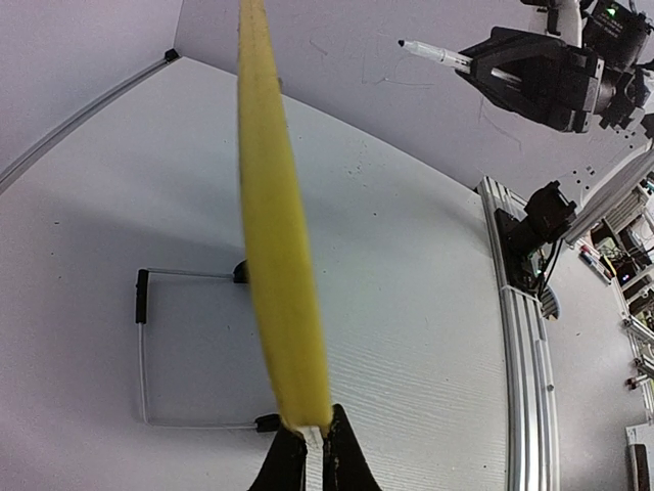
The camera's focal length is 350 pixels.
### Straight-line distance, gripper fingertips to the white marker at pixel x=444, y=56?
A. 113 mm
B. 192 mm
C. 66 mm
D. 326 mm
B

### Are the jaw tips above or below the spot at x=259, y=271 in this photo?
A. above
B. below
B

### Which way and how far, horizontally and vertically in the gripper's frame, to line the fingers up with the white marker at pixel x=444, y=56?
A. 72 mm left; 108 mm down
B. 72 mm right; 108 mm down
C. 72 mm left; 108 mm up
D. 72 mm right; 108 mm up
D

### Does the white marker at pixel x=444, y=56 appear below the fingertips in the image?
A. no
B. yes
A

